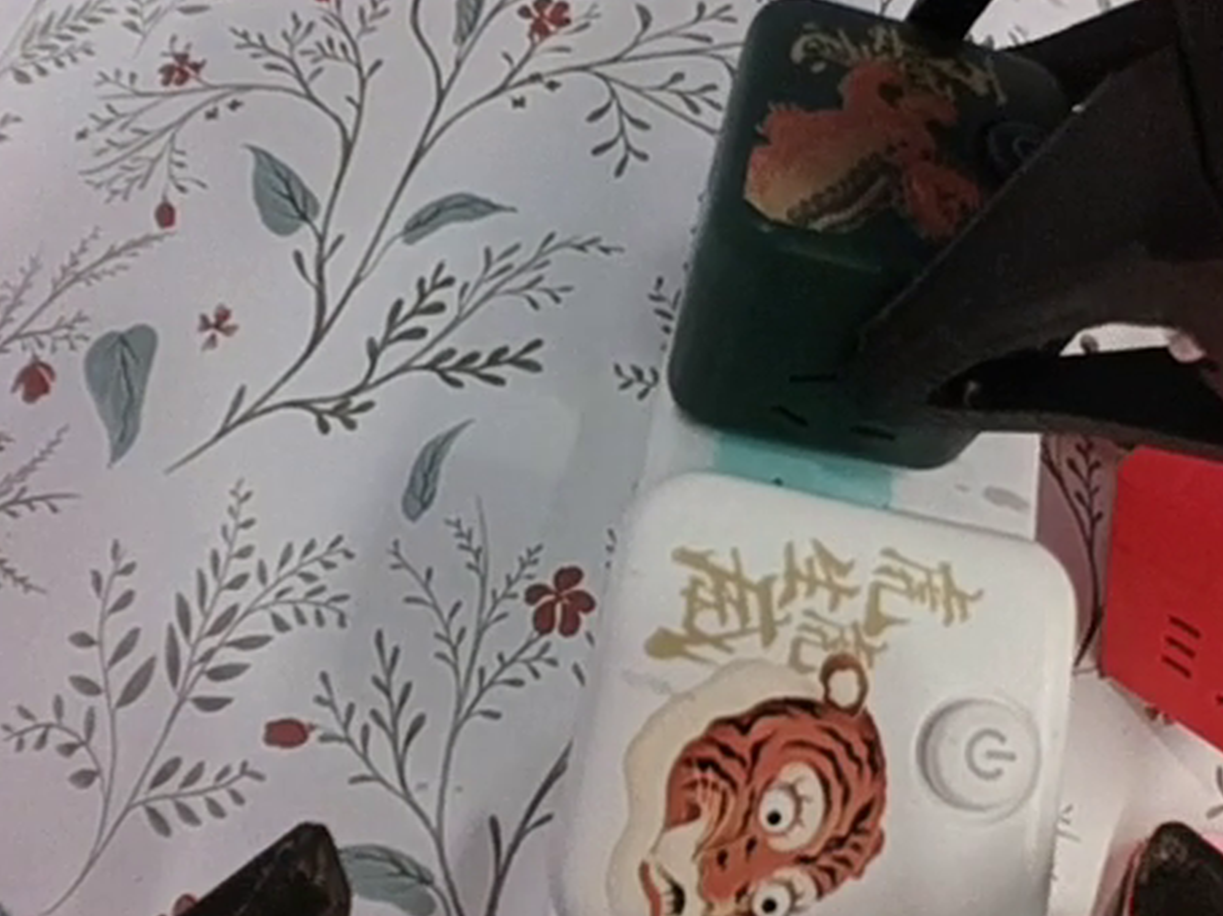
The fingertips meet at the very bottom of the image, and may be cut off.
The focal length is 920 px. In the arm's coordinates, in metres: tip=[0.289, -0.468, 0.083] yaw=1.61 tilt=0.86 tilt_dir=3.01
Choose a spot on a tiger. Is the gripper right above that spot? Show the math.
Tiger: pixel (817, 771)
Spot straight below the gripper: (741, 896)
Gap right in the picture: about 0.006 m
Gap up in the picture: about 0.015 m
Picture right, in the arm's axes = (cos(yaw), sin(yaw)) = (cos(1.61), sin(1.61)) = (-0.039, 0.999)
Picture up, in the arm's axes = (-sin(yaw), cos(yaw)) = (-0.999, -0.039)
Move = gap right * picture right + gap up * picture up = 0.006 * (-0.039, 0.999) + 0.015 * (-0.999, -0.039) = (-0.015, 0.005) m
Goal = tip + move = (0.289, -0.468) + (-0.015, 0.005) = (0.274, -0.463) m
Length of the move = sqrt((-0.015)^2 + 0.005^2) = 0.016 m
Lined up (within 0.02 m)? 0.016 < 0.02, so yes
